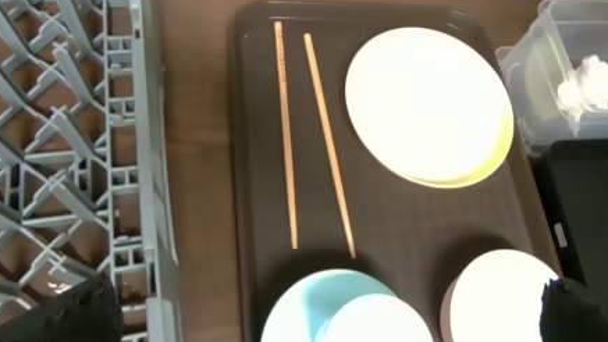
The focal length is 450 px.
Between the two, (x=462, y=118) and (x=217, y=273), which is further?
(x=462, y=118)

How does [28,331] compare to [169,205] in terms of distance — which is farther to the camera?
[169,205]

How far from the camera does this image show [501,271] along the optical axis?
1.285ft

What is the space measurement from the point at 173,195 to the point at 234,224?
5.9 cm

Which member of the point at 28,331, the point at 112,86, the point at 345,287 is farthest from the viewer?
the point at 112,86

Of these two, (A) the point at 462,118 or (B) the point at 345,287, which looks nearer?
(B) the point at 345,287

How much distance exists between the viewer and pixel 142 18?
0.35 m

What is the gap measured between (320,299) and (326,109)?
19.5 cm

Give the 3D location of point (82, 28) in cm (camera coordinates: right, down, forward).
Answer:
(-19.6, -12.7, 40.2)

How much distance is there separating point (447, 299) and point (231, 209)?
20.3 cm

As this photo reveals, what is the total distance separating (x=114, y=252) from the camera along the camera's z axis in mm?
368

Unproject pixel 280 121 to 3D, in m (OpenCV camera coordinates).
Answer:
(-0.023, -0.049, 0.441)

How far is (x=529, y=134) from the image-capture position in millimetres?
474

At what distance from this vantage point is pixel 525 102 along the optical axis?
47.5 cm

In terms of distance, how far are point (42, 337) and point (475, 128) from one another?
45.9 centimetres

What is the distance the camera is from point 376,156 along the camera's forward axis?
0.44 m

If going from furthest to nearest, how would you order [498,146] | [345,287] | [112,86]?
[498,146], [112,86], [345,287]

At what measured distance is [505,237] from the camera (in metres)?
0.44

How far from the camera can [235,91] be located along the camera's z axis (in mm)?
445

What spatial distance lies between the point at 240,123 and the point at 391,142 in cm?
15.1

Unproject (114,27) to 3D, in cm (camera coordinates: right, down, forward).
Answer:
(-18.5, -14.1, 44.2)

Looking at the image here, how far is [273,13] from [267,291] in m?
0.29

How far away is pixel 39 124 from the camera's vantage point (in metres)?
0.40
